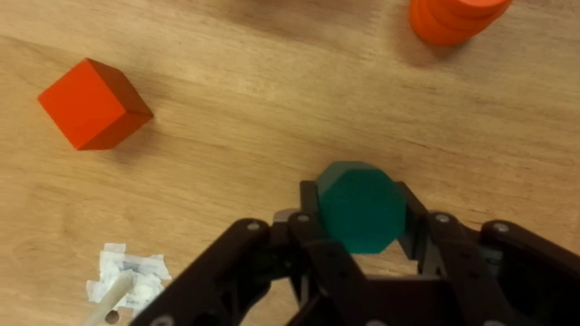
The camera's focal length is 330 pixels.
the orange block near (93,104) measured width - 4 cm
